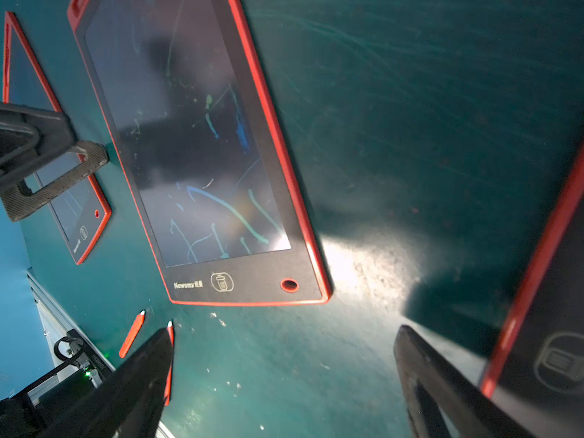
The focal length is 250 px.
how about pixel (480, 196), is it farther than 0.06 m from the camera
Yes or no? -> yes
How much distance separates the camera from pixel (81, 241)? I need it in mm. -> 265 mm
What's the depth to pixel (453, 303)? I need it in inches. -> 3.8 in
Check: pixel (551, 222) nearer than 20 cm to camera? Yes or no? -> yes
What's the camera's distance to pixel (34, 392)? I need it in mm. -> 311 mm
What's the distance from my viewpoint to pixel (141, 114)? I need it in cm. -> 15.6 cm
